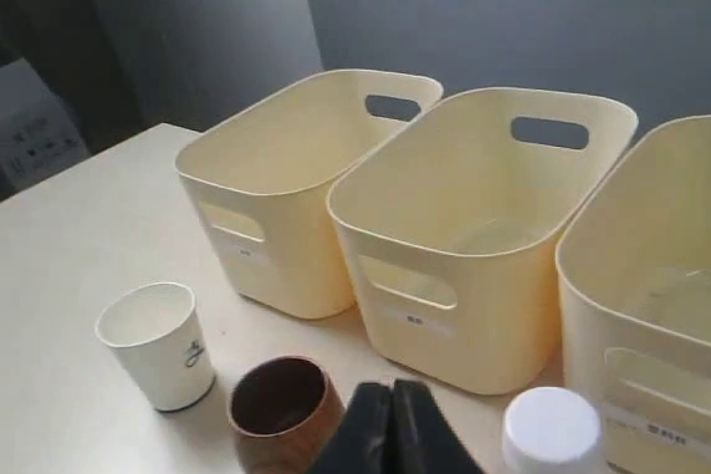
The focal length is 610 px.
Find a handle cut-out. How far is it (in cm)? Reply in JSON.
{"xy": [535, 131], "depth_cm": 68.6}
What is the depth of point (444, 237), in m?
0.61
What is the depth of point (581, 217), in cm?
38.6
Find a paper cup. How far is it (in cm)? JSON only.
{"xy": [169, 377], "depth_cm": 47.1}
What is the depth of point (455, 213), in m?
0.61
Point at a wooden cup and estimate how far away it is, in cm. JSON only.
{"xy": [286, 406], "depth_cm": 43.4}
